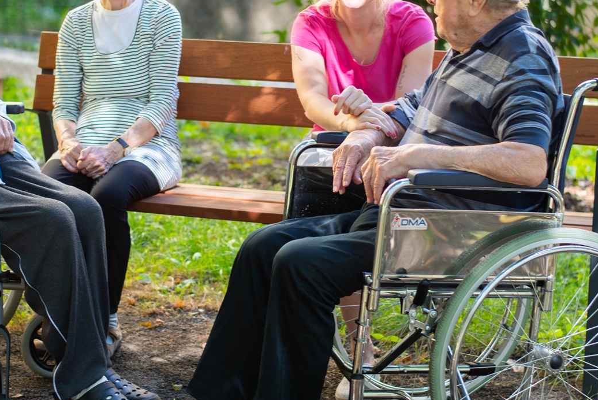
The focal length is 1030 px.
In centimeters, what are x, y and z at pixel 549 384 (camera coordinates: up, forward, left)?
(-60, 348, -82)

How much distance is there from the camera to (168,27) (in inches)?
147

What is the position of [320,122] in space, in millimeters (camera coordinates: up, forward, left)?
(253, 3408, -70)

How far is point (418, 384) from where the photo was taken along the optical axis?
11.8 feet

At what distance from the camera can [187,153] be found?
6151mm

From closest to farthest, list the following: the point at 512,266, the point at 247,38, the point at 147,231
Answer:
the point at 512,266, the point at 147,231, the point at 247,38

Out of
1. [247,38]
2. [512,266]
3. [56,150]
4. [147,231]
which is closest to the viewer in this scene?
[512,266]

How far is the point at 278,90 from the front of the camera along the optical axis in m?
3.95

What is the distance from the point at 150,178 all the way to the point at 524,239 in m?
1.43

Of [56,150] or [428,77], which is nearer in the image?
[428,77]

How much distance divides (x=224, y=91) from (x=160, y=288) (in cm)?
90

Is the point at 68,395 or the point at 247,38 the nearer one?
the point at 68,395

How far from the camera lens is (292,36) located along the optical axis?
3506 mm

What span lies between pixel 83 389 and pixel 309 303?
81cm

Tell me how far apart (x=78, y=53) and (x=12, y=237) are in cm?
101

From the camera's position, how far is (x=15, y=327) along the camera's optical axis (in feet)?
12.6

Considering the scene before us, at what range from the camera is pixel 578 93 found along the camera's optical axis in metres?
2.69

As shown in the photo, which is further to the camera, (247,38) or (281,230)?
(247,38)

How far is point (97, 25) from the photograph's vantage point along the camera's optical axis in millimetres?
3750

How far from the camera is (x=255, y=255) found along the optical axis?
112 inches

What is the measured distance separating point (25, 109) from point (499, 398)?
189cm

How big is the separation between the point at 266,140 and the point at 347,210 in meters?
3.28

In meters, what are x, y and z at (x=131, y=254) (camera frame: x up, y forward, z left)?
(-0.24, 4.60, 0.75)
